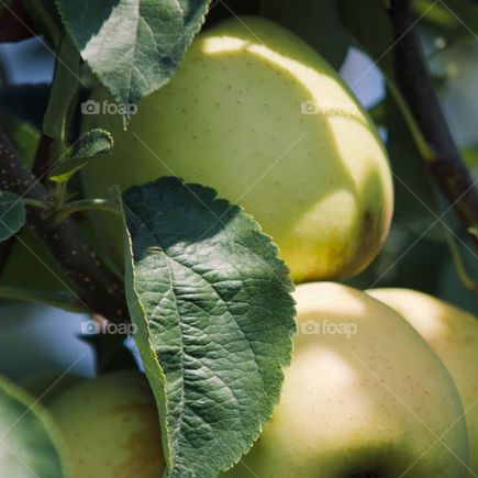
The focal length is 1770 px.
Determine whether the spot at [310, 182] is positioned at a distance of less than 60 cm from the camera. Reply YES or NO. YES
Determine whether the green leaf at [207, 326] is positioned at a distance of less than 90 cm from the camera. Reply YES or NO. YES
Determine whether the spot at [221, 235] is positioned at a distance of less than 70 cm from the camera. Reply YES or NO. YES
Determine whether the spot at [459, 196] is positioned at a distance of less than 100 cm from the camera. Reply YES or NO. YES
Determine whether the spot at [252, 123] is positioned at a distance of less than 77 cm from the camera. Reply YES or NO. YES
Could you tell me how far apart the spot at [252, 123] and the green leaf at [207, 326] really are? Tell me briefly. It's about 6.0 cm.
